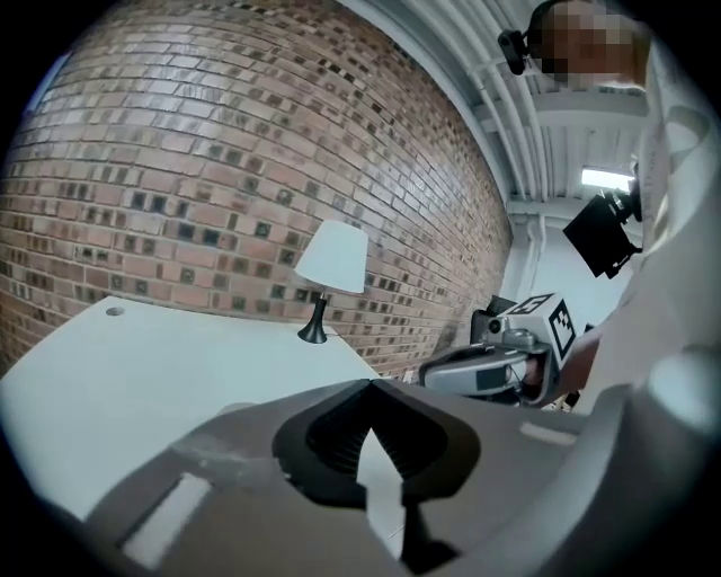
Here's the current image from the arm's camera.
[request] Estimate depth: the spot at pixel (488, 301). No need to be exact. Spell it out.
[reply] one thousand nine hundred nineteen millimetres
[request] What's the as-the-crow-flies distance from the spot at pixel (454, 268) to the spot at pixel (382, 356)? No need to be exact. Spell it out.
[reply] seven hundred ninety-eight millimetres
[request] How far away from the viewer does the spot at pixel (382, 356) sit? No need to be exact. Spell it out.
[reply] nine hundred eighteen millimetres
